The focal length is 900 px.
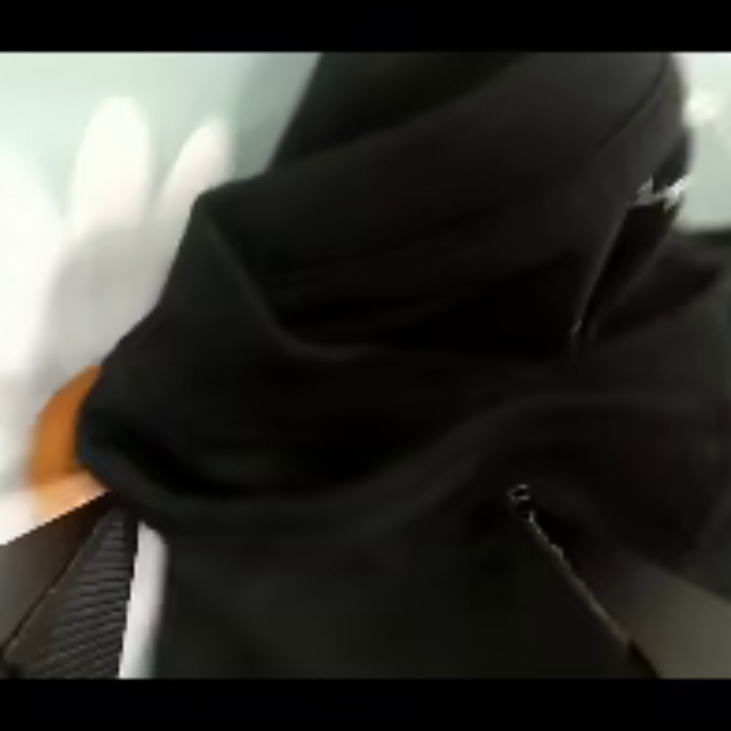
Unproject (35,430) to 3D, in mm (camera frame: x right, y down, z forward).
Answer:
(-59, 12, 158)

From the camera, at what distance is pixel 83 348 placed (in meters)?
0.159

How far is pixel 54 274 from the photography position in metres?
0.150

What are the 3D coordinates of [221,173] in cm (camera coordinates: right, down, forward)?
(-2.7, -3.6, 16.6)

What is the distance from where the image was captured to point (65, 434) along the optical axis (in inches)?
6.38

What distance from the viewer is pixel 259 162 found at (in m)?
0.171

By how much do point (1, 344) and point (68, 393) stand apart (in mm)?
16

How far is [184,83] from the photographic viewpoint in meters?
0.154

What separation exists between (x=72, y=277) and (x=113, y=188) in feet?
0.055

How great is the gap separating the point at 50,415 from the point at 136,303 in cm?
2.5

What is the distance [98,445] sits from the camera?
0.163m

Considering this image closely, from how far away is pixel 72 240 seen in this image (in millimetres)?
150

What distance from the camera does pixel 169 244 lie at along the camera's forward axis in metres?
0.164

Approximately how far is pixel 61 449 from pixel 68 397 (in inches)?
0.41

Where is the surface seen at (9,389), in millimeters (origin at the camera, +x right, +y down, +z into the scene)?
(-61, 4, 152)

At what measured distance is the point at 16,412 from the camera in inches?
6.06

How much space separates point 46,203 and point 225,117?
37 millimetres
